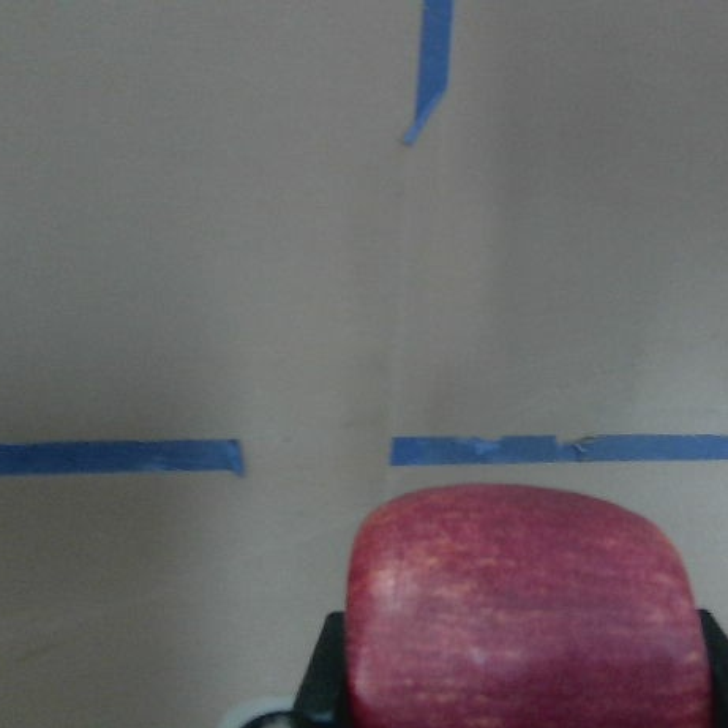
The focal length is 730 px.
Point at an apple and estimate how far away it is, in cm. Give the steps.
Pixel: (523, 624)
Opposite edges: (346, 621), (698, 621)
Apparent size = 698 − 346 = 352 px
Real size ≈ 6.6 cm
Distance from the camera = focal length × real size / apparent size = 730 × 6.6 / 352 = 13.7 cm
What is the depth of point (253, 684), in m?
0.245
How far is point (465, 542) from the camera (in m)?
0.140
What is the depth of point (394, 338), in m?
0.241
